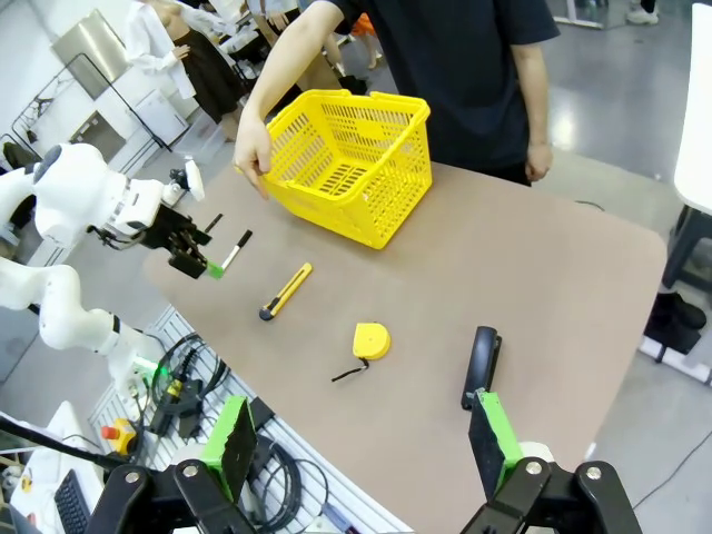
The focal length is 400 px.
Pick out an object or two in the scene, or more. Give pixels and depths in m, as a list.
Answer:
- yellow basket (349,162): 0.933 m
- person (466,66): 0.727 m
- black stapler (482,364): 0.521 m
- yellow tape measure (371,339): 0.641 m
- brown table (556,279): 0.590 m
- yellow-and-black utility knife (285,293): 0.788 m

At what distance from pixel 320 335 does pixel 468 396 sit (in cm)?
29.7

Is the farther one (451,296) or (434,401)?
(451,296)

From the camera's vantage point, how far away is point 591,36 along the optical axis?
2328 millimetres

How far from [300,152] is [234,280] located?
12.93 inches

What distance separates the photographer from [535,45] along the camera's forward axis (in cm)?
66.9

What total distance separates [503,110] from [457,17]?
253 millimetres

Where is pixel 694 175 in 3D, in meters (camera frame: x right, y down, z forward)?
(0.674, -0.204, 0.579)

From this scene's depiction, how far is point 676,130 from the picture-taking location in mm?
1648

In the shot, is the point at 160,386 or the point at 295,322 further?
the point at 160,386

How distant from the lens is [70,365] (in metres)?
2.530

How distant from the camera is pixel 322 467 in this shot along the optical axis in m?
0.721

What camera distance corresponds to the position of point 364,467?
21.85 inches

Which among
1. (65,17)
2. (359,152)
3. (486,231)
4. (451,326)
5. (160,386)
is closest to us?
(451,326)

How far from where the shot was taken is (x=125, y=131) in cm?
358.3

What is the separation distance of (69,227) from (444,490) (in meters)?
0.637

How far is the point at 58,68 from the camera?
2734mm

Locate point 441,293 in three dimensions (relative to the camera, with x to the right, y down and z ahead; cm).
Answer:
(14.1, 2.6, 66.3)
